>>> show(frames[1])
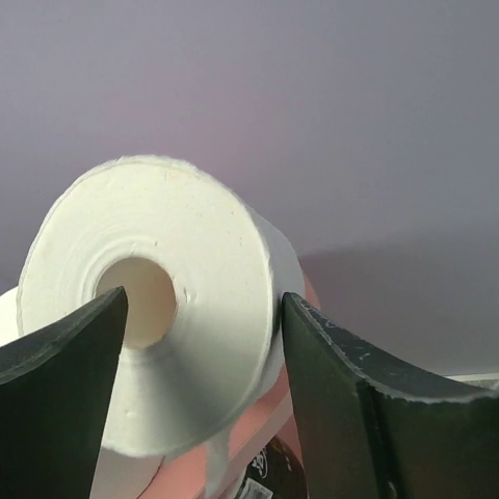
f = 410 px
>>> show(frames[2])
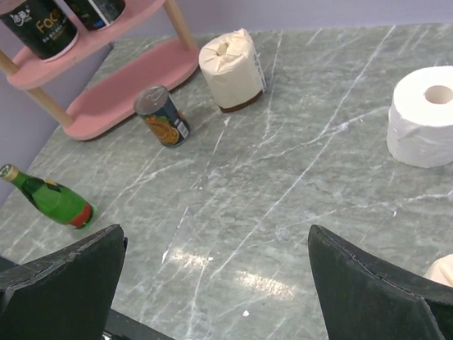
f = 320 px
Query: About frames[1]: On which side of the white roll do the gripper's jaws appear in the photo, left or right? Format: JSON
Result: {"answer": "right"}
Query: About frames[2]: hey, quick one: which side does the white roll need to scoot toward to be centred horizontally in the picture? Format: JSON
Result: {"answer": "left"}
